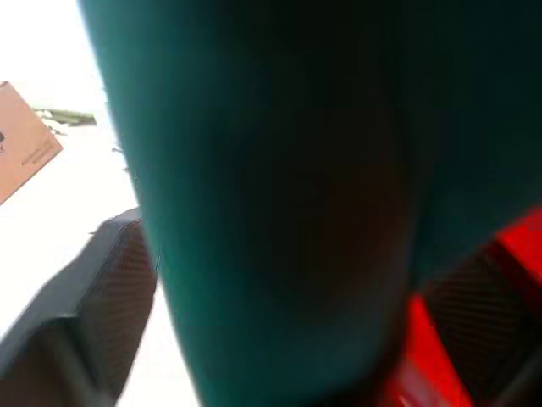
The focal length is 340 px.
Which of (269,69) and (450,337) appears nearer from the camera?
(269,69)

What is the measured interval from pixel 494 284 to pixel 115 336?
0.072 metres

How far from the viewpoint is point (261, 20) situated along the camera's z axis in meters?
0.042

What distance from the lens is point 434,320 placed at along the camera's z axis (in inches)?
3.06

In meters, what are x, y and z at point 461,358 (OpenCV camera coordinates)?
(0.041, 0.033, 0.069)

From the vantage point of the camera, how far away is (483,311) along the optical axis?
6.5cm

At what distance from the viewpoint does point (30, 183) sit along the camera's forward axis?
47.5 centimetres

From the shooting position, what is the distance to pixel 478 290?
0.215ft

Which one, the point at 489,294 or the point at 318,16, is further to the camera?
the point at 489,294

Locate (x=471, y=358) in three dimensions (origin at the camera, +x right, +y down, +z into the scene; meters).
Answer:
(0.042, 0.032, 0.067)

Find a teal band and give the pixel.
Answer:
[279,194]

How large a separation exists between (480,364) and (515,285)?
0.059 feet

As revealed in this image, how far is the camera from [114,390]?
0.212 feet

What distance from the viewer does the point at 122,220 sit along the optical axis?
74mm

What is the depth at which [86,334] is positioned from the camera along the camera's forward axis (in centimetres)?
5.6
